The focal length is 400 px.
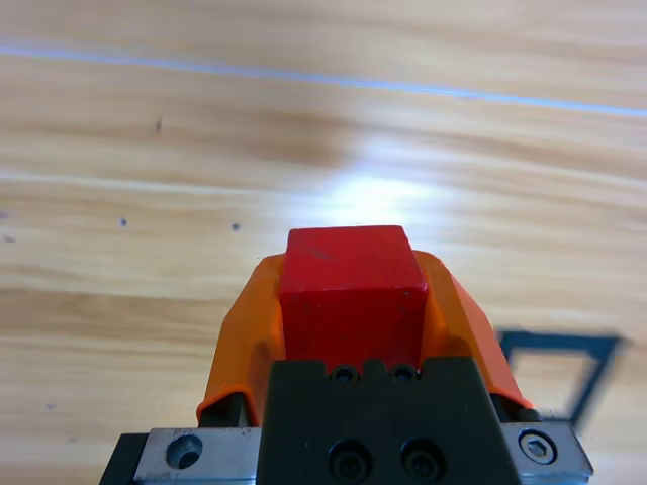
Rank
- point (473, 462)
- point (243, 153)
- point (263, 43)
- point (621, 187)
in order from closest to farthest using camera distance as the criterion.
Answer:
1. point (473, 462)
2. point (263, 43)
3. point (243, 153)
4. point (621, 187)

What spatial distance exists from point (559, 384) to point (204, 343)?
10.96 inches

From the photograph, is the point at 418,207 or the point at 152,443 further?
the point at 418,207

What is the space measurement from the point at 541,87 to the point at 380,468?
0.766 feet

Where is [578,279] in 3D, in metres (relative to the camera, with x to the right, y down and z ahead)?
(0.179, 0.024, 0.276)

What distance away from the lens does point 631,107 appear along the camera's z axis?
0.229 m

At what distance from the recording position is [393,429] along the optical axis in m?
0.066

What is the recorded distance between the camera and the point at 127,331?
27.4cm

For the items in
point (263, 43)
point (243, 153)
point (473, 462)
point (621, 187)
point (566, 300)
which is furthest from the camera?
point (566, 300)

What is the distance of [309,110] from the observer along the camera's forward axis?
0.221 metres

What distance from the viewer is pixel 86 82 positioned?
0.687 feet

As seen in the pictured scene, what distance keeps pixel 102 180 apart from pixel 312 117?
0.128 metres

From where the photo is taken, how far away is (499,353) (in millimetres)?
95

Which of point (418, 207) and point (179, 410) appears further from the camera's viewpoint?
point (179, 410)

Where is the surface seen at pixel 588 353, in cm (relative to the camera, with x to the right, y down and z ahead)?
(20.6, 8.3, 30.4)

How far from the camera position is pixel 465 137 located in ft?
0.760

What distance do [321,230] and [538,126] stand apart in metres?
0.173

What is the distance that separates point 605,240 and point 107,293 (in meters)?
0.333

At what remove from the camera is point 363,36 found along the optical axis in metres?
0.208

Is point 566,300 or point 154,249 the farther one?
point 566,300

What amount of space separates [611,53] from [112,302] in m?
0.335

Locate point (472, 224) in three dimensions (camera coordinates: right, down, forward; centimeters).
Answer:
(9.6, -1.3, 25.5)

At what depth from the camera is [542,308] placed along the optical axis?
0.932 ft
